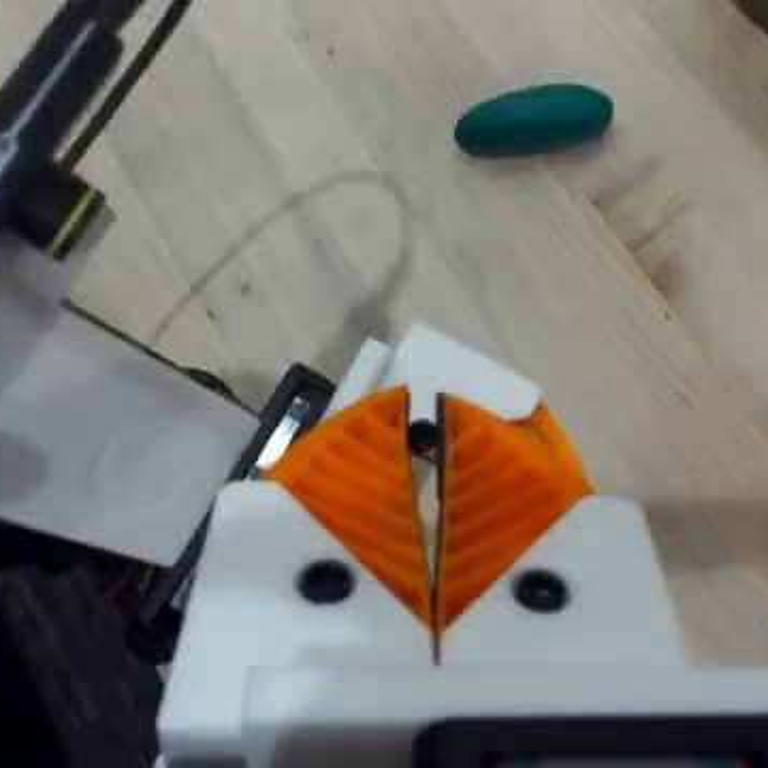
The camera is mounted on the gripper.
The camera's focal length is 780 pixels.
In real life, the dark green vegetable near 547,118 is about 92mm long.
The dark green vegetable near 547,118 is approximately 37mm in width.
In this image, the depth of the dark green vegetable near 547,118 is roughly 442mm.
